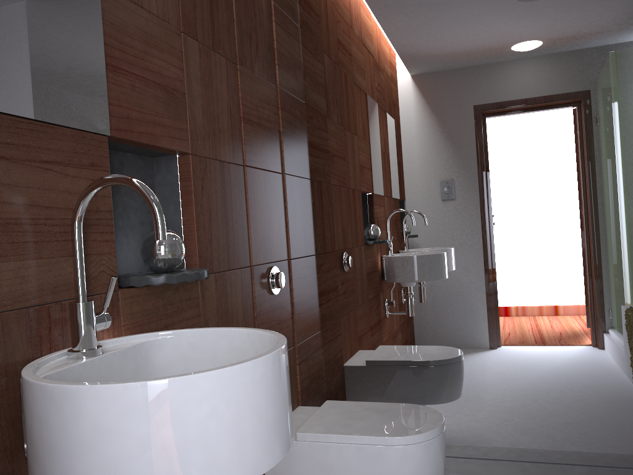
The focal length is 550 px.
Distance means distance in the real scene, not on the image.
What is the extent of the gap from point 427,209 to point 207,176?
0.98 m

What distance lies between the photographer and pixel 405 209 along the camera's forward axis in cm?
218

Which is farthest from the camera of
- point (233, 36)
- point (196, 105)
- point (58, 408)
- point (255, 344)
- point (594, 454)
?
point (594, 454)

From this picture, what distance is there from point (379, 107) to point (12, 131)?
1541 mm

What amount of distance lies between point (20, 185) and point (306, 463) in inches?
46.4

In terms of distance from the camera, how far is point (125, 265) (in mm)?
1330

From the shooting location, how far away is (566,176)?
1.99 m

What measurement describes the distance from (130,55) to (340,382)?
1.56 m

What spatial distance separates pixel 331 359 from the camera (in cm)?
230

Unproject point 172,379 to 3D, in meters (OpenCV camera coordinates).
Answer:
(-0.19, 0.18, 0.71)

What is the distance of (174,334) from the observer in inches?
43.3

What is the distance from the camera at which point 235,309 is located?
5.29ft

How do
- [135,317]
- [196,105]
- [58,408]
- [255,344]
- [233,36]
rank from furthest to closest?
[233,36], [196,105], [135,317], [255,344], [58,408]

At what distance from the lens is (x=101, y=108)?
110 centimetres

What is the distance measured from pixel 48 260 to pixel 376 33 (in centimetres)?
167

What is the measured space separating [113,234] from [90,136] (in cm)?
20

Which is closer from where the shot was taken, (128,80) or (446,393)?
(128,80)

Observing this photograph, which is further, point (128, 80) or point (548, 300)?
point (548, 300)

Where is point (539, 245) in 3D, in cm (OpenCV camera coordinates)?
(83, 3, 203)

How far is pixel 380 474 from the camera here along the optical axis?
1603mm

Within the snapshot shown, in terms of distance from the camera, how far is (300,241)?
2.13 meters

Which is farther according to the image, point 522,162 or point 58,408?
point 522,162

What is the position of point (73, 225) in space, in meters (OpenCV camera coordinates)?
(-0.42, -0.02, 0.95)
